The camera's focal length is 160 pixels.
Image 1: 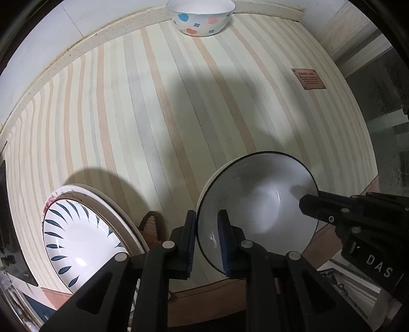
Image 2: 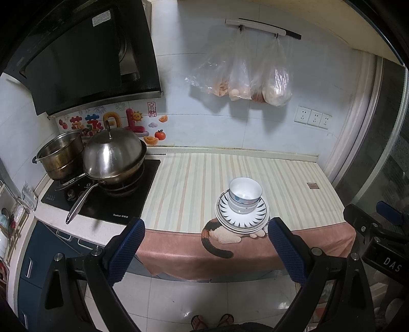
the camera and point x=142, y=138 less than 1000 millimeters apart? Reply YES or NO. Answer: YES.
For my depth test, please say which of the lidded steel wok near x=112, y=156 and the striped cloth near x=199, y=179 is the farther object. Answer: The striped cloth.
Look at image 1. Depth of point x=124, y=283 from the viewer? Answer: Depth: 48 millimeters.
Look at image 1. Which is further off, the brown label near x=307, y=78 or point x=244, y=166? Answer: Looks like the brown label near x=307, y=78.
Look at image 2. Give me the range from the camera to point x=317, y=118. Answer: The camera is 645 millimeters from point x=317, y=118.
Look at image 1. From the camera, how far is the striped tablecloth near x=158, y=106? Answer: It's about 178 millimeters away.
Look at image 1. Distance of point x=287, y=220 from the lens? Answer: Depth: 131 millimeters.
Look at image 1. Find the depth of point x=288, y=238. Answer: Its depth is about 125 millimeters.
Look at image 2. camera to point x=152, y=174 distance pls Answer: Estimated at 689 millimeters.
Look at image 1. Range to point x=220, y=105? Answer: The camera is 183 millimeters from point x=220, y=105.
